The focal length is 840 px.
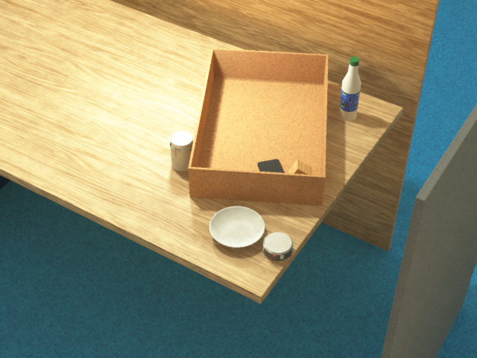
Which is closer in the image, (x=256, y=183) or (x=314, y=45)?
(x=256, y=183)

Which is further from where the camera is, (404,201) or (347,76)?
(404,201)

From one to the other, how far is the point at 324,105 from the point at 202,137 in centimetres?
40.6

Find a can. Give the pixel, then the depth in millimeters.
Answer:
(277, 246), 2352 millimeters

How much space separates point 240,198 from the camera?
2522 mm

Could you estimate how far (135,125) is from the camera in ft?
9.095

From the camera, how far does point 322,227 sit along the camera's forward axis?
3.613 metres

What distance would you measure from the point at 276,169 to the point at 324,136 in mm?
185

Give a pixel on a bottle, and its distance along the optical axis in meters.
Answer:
(350,92), 2.706 meters

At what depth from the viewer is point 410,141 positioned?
121.52 inches

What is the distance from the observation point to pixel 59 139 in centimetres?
272.4

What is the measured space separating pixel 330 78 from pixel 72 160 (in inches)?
40.37

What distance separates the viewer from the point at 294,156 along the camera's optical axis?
8.740 feet

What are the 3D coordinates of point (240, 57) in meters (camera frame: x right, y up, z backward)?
(0.006, 0.417, -2.889)

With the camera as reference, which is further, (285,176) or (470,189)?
(285,176)

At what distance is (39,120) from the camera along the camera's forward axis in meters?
2.790

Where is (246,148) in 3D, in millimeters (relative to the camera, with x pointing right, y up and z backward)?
(25, 99, -2691)

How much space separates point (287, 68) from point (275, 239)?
2.531 ft

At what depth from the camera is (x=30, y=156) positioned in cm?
266.2
